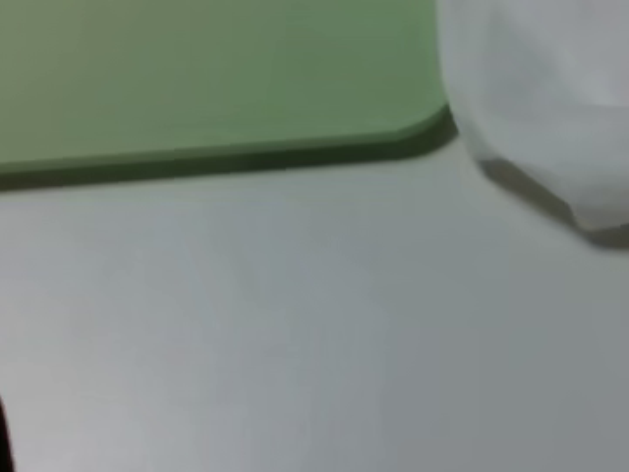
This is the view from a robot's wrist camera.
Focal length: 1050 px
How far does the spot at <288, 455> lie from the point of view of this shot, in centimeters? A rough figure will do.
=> Somewhere near 35 cm.
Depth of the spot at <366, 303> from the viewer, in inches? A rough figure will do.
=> It's about 15 in away.
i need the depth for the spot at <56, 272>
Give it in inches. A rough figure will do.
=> Depth: 15 in.
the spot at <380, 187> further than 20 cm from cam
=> yes
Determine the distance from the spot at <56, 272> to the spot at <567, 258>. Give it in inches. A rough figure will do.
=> Just about 7 in.
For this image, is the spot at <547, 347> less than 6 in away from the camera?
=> no
